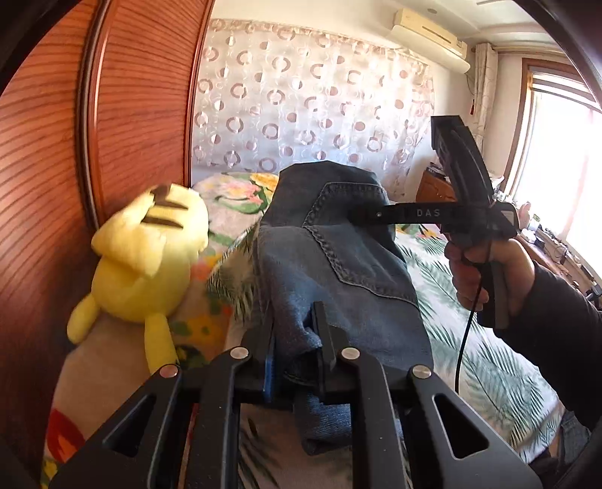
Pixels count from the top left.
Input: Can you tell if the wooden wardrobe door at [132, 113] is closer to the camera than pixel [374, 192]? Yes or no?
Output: no
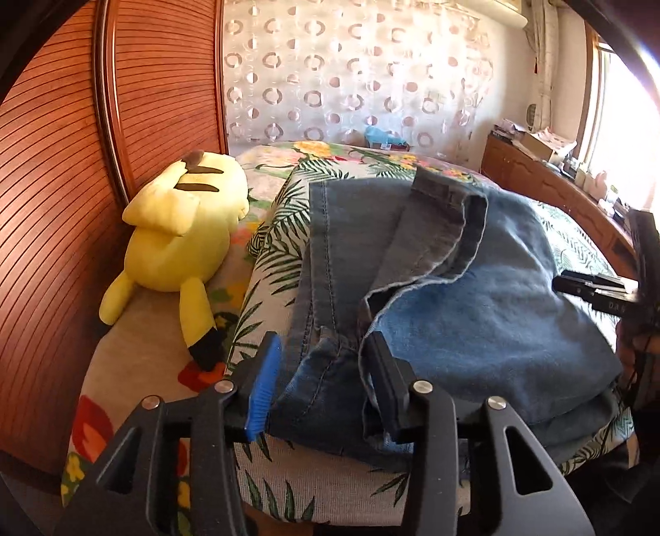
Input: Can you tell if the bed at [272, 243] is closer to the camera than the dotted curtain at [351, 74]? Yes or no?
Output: yes
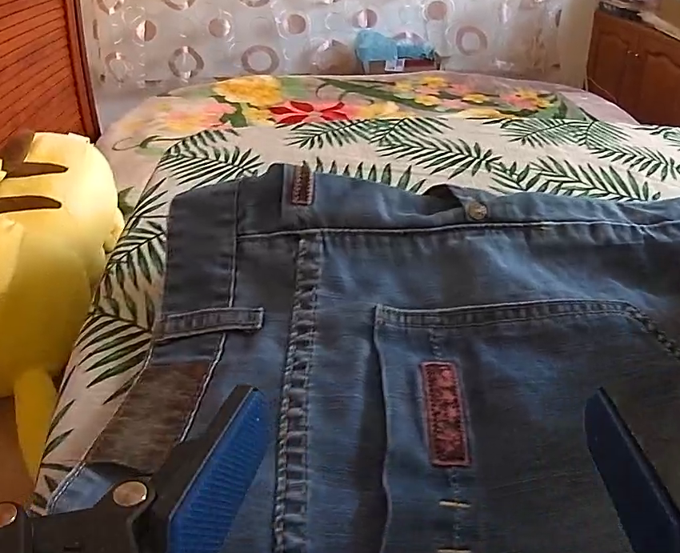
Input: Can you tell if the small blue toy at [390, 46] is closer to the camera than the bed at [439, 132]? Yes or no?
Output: no
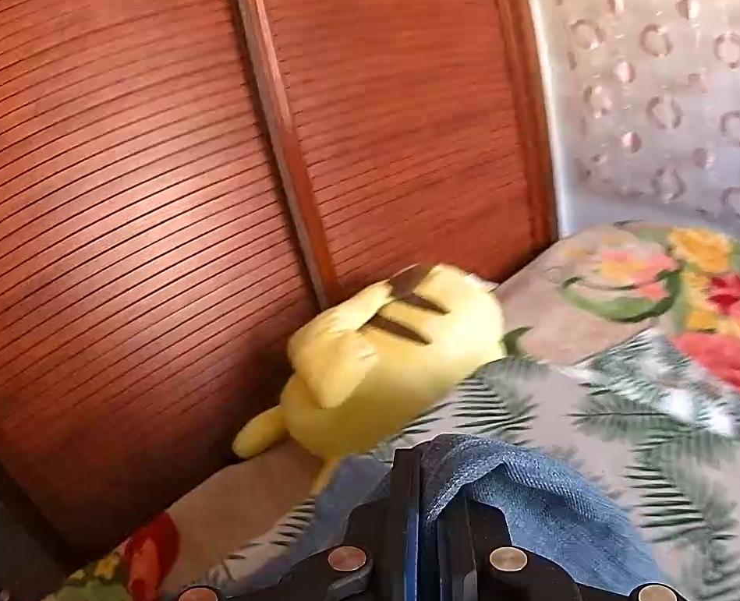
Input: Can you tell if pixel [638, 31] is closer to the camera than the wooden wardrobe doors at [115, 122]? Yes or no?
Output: no
